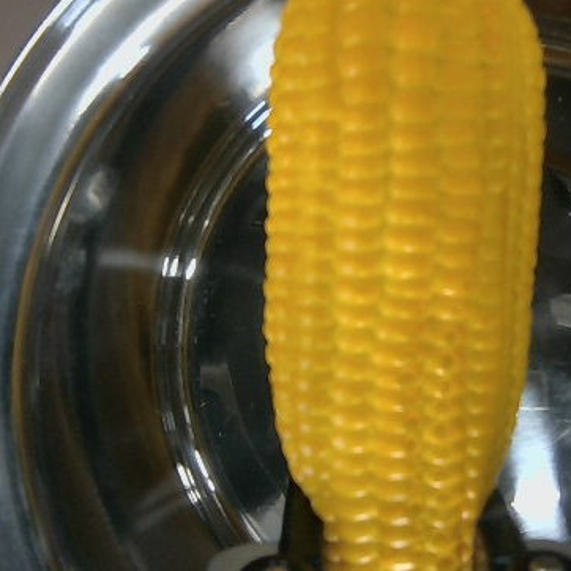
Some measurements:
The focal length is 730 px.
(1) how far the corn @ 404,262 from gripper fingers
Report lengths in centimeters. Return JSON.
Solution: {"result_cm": 6.5}
